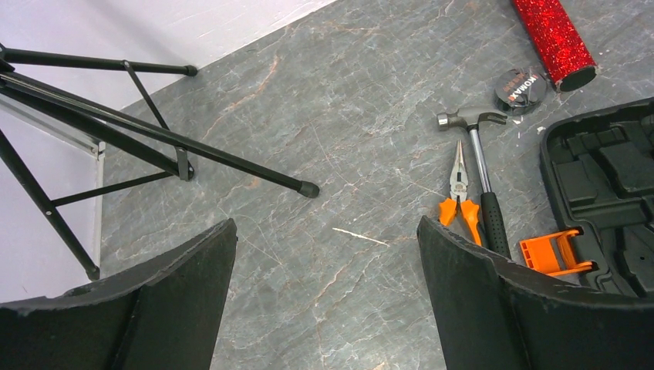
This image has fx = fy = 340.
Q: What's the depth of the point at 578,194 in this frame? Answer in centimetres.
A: The camera is 30.2 centimetres from the point at 578,194.
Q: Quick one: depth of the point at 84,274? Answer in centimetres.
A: Roughly 51.0 centimetres.
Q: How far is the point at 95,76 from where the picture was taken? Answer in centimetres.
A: Depth: 54.9 centimetres.
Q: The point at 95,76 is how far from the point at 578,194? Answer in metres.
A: It's about 0.692 metres.
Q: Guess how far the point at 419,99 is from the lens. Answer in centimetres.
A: Around 42.4 centimetres.
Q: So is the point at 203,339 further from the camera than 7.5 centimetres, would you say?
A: Yes.
